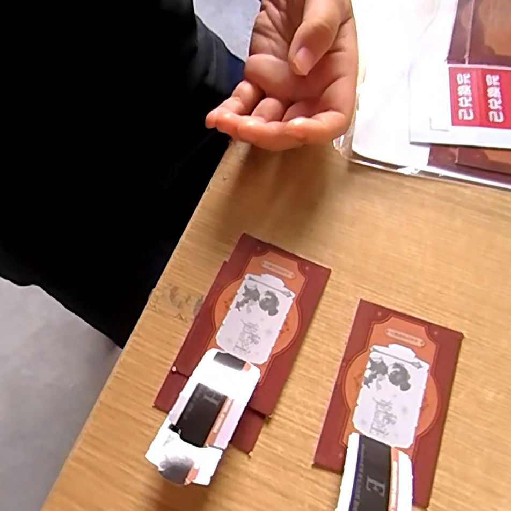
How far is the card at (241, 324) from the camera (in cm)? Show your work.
Opposite edges: (323, 266), (234, 447)
Actual size ≈ 10.6 cm
Size in the image = √((323 − 234)² + (447 − 266)²) = 202 px
Focal length ≈ 400 px
Depth = focal length × actual size / size in the image = 400 × 10.6 / 202 = 21.0 cm
